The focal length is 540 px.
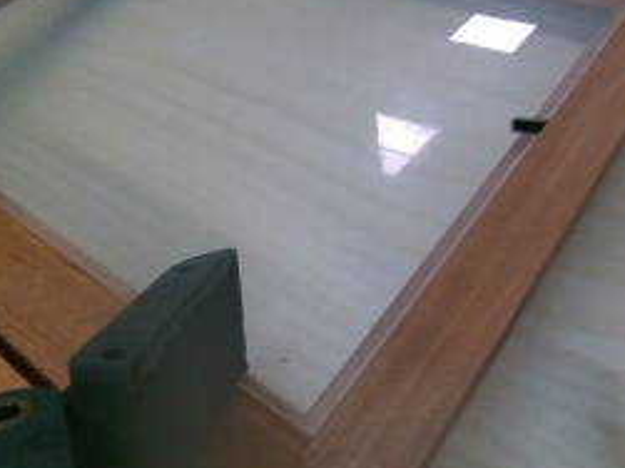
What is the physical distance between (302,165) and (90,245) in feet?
0.252

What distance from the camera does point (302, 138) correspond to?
189 millimetres

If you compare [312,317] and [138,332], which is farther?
[312,317]

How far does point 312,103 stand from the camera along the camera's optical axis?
0.645ft

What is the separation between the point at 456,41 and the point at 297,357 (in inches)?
4.88

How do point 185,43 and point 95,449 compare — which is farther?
point 185,43

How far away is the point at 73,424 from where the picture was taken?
6.7cm

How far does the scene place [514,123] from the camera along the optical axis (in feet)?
0.504

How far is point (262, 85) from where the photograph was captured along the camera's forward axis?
0.686ft

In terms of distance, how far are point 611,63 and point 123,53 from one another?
7.70 inches

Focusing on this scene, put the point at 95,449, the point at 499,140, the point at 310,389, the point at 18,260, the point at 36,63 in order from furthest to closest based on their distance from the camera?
1. the point at 36,63
2. the point at 499,140
3. the point at 310,389
4. the point at 18,260
5. the point at 95,449

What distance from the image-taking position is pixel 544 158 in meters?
0.115

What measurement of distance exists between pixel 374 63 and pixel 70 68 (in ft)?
0.450

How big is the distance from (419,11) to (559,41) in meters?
0.055

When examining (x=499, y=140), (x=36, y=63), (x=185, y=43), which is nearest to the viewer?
(x=499, y=140)

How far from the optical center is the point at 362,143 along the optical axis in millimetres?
180

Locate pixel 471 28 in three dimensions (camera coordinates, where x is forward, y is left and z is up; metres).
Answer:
(0.190, -0.058, 0.074)

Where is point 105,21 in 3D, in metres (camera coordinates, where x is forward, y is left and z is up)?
(0.262, 0.092, 0.096)

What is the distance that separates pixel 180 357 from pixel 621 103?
116 mm

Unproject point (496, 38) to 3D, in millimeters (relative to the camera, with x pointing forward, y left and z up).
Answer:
(185, -65, 69)

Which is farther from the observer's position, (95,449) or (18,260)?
(18,260)

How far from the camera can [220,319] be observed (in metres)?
0.089

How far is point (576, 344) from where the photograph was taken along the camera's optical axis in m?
0.126
